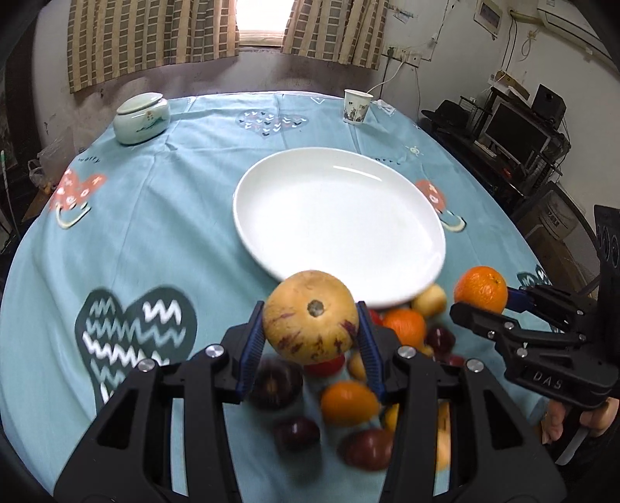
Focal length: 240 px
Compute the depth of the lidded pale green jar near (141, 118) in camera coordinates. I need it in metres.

0.329

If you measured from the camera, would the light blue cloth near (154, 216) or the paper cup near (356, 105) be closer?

light blue cloth

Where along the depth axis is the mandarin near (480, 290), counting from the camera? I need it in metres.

0.134

